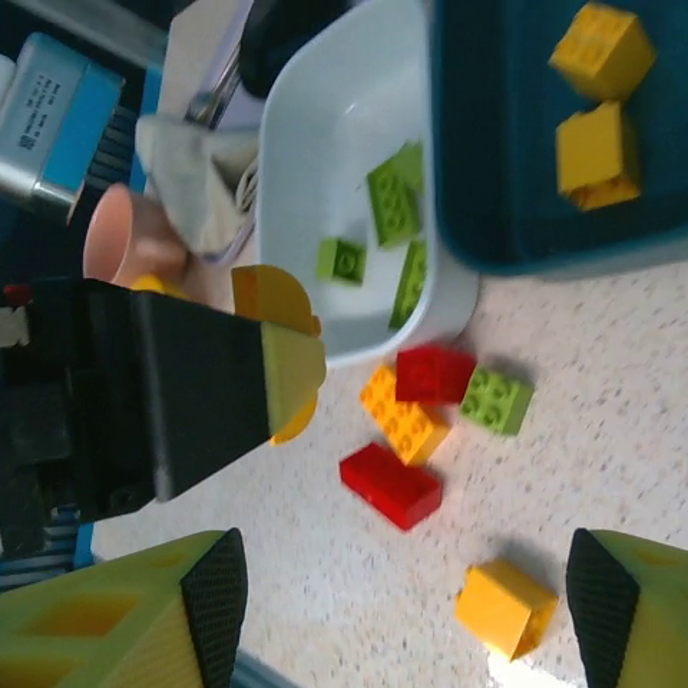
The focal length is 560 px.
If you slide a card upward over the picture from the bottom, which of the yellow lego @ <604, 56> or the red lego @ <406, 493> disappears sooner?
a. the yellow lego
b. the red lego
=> b. the red lego
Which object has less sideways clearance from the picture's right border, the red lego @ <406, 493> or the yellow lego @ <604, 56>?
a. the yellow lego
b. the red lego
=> a. the yellow lego
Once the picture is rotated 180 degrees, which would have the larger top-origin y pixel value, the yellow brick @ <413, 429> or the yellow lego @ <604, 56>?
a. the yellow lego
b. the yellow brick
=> a. the yellow lego
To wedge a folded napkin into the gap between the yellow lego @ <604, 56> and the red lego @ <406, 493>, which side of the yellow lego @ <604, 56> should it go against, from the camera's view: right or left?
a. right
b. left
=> b. left
